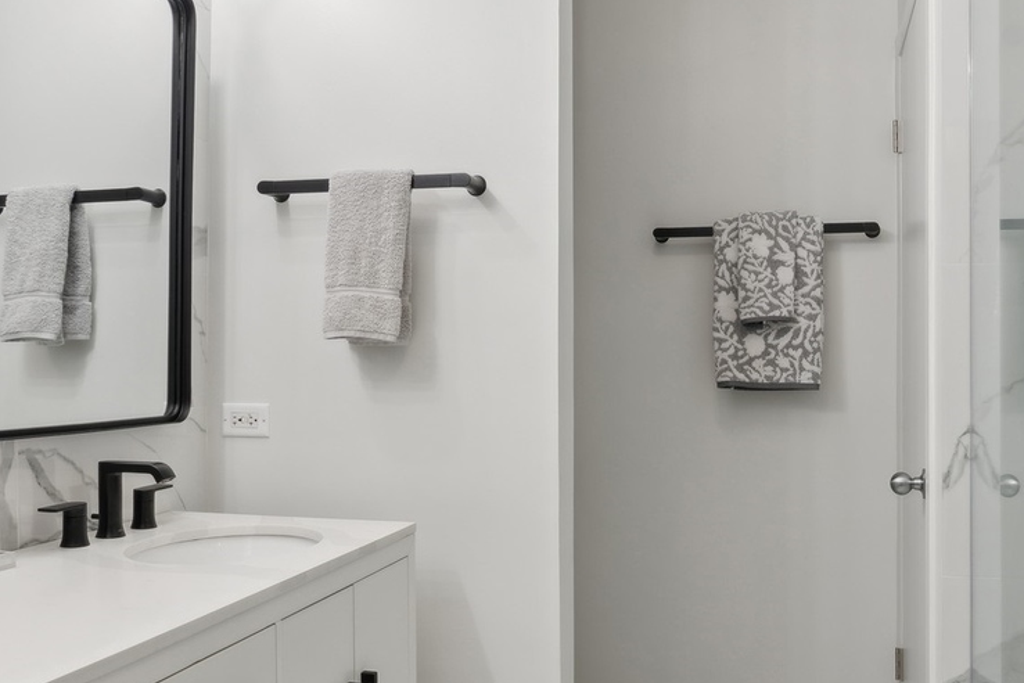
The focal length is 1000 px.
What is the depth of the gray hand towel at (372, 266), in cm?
217.6
